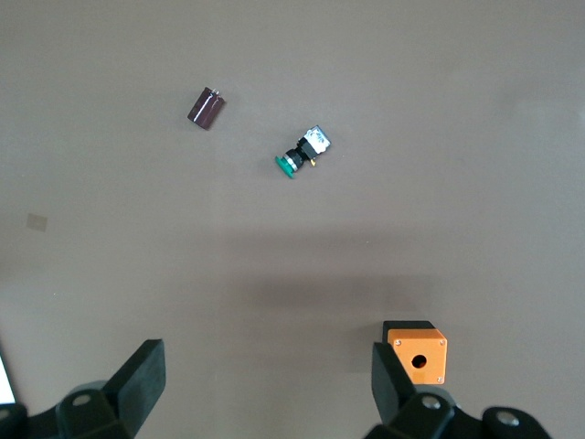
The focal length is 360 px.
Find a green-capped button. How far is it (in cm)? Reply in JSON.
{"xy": [302, 154], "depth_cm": 50.3}
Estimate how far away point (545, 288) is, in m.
0.555
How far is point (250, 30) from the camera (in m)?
0.501
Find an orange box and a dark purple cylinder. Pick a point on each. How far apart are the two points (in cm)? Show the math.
Orange box: pixel (418, 353), depth ≈ 50.8 cm
Dark purple cylinder: pixel (206, 109), depth ≈ 49.6 cm
Difference in the image plane ≈ 46.1 cm
Depth difference = 50.8 - 49.6 = 1.2 cm
Distance = √(difference in the image plane² + depth difference²) = √(46.1² + 1.2²) = 46.1 cm
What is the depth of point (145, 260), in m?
0.549
